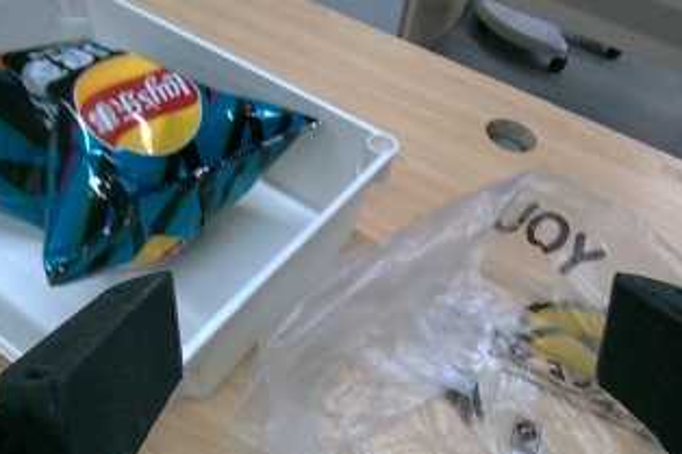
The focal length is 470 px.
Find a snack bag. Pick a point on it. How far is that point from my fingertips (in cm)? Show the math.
Where the fingertips would meet: at (384, 287), depth ≈ 11.2 cm
Snack bag: at (83, 140), depth ≈ 20.6 cm
Ahead = object depth − fingertip depth = 20.6 − 11.2 = 9.4 cm
Right of the fingertips ≈ -12.4 cm
Down from the fingertips ≈ -5.9 cm
Straight-line distance = √(ahead² + right² + down²) = √(9.4² + (-12.4)² + (-5.9)²) = 16.6 cm
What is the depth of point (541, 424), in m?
0.265
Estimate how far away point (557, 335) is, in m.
0.293
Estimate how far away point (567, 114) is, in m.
0.483
